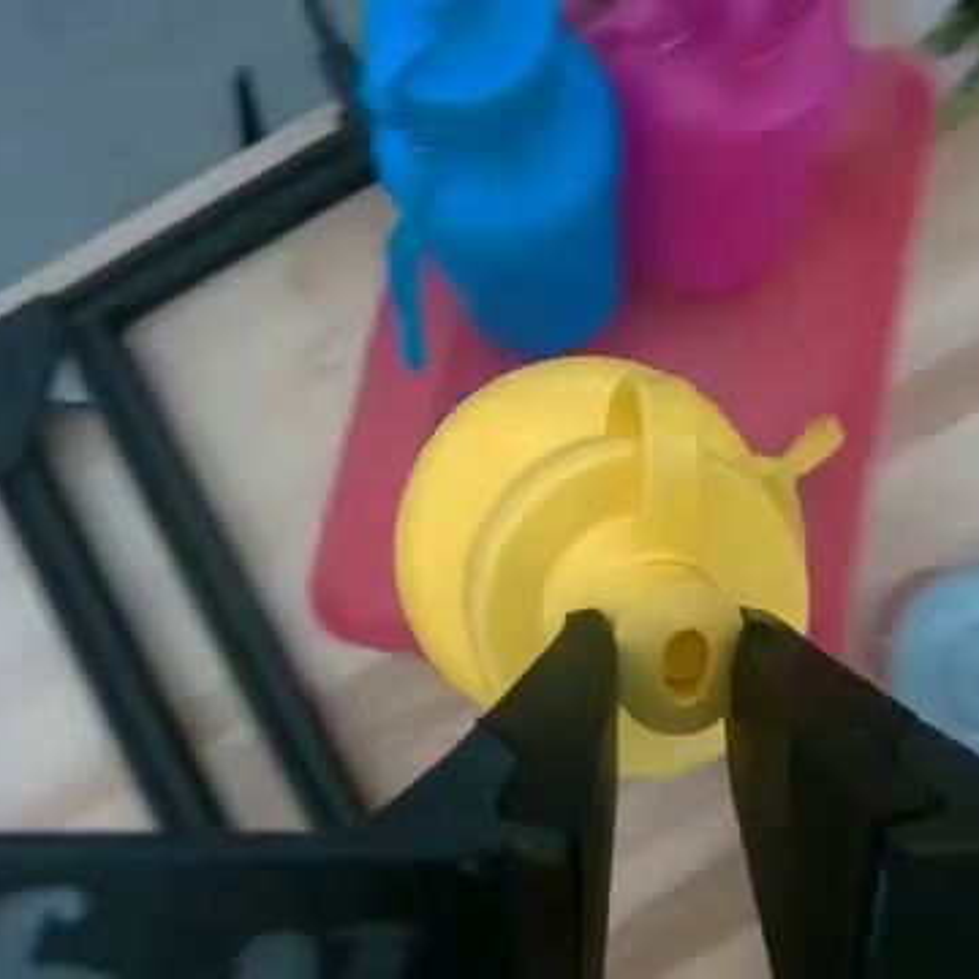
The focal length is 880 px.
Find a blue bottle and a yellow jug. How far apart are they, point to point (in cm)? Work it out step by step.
Blue bottle: at (488, 91), depth ≈ 21.0 cm
Yellow jug: at (596, 501), depth ≈ 11.5 cm
Difference across the image ≈ 10.1 cm
Depth difference = 21.0 - 11.5 = 9.5 cm
Straight-line distance = sqrt(difference across the image^2 + depth difference^2) = sqrt(10.1^2 + 9.5^2) = 13.9 cm
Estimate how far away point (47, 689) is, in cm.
37.4
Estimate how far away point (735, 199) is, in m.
0.290
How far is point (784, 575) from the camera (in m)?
0.121
